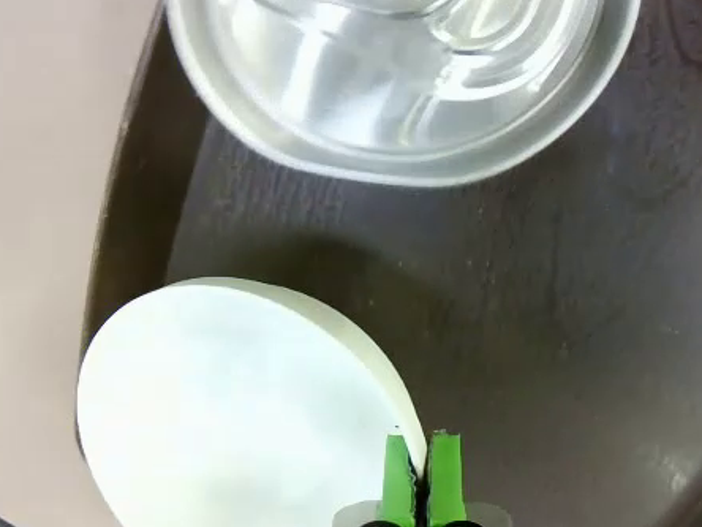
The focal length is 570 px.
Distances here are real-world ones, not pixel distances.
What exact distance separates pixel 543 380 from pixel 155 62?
0.168 m

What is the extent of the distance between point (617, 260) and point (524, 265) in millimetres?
33

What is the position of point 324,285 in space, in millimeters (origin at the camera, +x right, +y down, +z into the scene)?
(-9, 7, 197)

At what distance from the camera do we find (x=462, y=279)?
189 millimetres

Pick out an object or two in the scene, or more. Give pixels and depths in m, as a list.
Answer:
- bowl (233,428): 0.166 m

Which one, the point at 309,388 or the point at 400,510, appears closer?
the point at 400,510

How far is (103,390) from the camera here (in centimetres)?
15.4

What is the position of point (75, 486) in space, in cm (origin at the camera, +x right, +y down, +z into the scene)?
(-14.7, 11.2, 26.1)

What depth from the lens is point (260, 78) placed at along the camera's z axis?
15.6 centimetres

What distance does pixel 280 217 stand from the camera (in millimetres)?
190

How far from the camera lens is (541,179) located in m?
0.174

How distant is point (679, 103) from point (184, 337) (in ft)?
0.544

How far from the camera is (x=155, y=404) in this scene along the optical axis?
0.160 meters

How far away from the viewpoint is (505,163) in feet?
0.496

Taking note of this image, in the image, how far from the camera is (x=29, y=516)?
0.280 m

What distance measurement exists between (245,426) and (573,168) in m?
0.129

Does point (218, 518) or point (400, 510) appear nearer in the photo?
point (400, 510)

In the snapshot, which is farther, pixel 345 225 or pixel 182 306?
pixel 345 225
